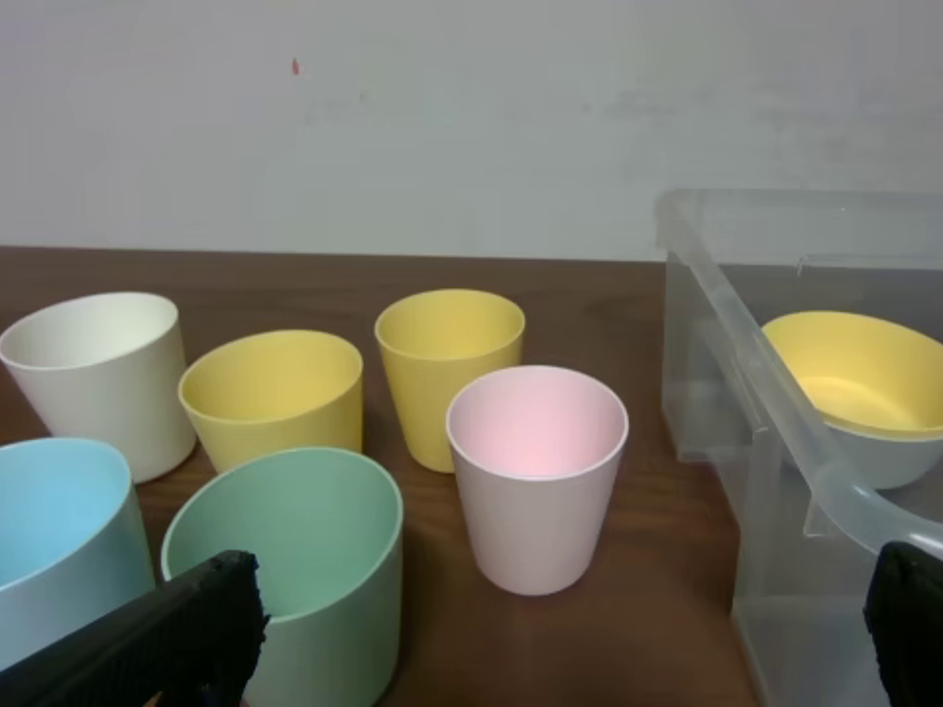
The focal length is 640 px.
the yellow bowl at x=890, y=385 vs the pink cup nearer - The pink cup
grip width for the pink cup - 64 millimeters
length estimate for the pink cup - 99 millimeters
